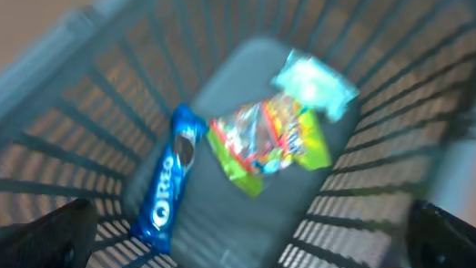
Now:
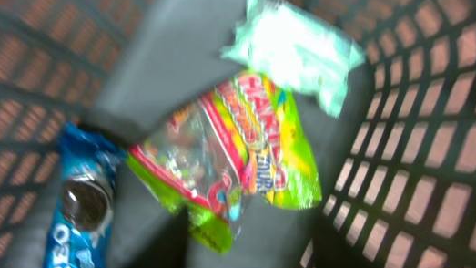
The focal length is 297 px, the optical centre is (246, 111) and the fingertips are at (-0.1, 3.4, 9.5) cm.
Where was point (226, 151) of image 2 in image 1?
[268, 128]
